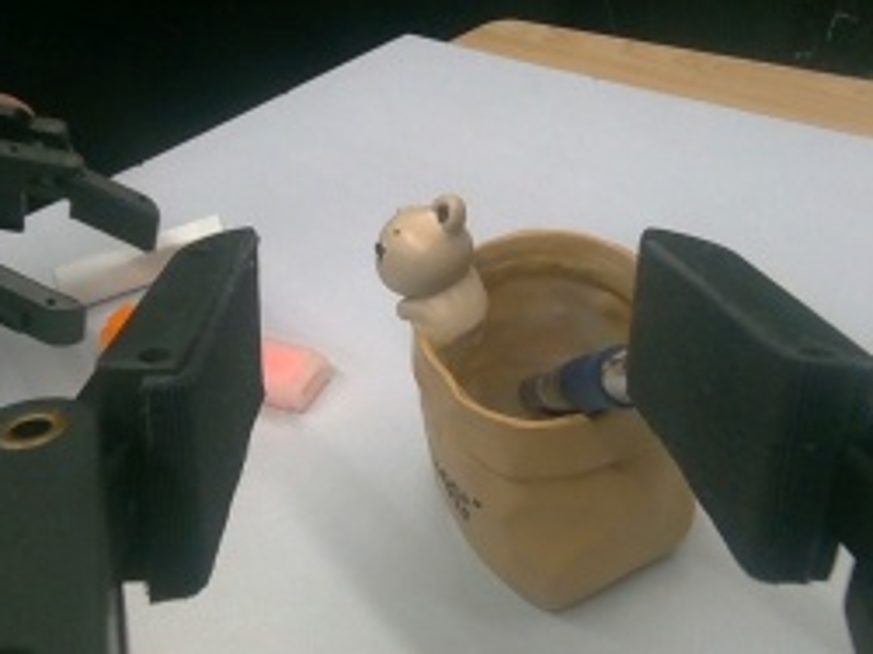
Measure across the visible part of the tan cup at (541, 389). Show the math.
Real span ≈ 9.9 cm
Edges: (504, 236), (590, 591)
Span in the image = √((590 - 504)² + (591 - 236)²) = 365 px
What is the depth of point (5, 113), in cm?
31.8
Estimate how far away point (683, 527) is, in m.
0.204
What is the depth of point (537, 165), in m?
0.414
